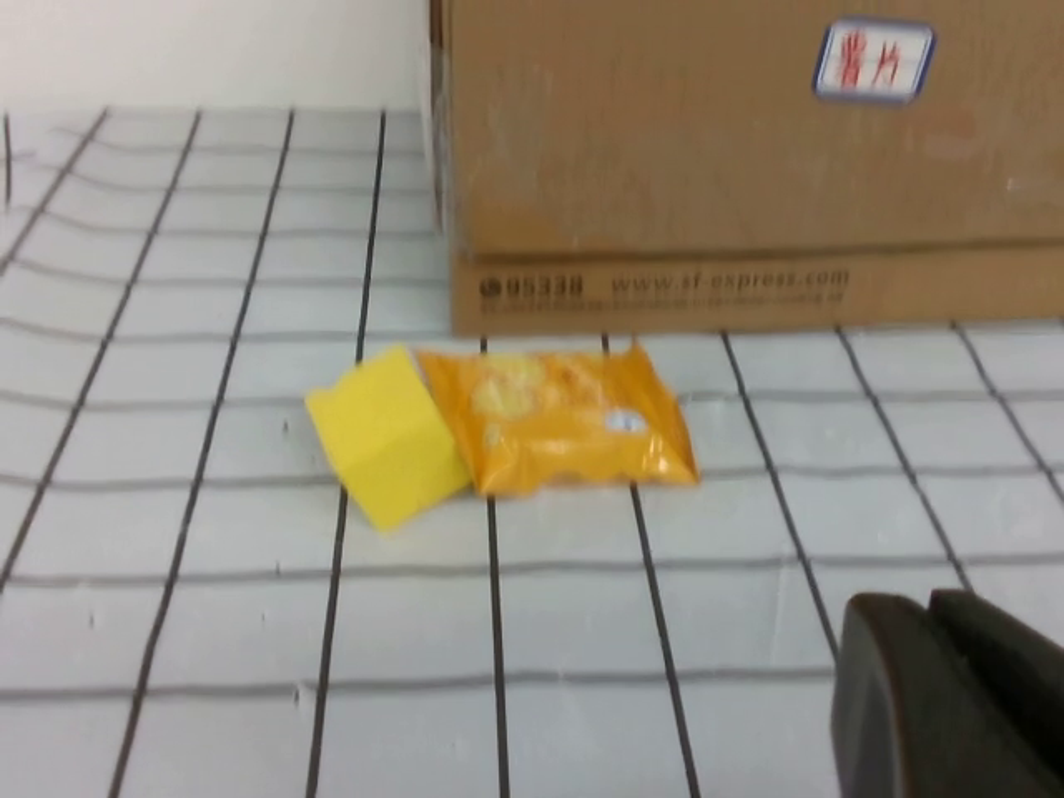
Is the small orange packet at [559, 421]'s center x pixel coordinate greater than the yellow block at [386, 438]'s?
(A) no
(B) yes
B
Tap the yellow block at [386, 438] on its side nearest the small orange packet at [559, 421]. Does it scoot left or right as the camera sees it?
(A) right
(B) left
B
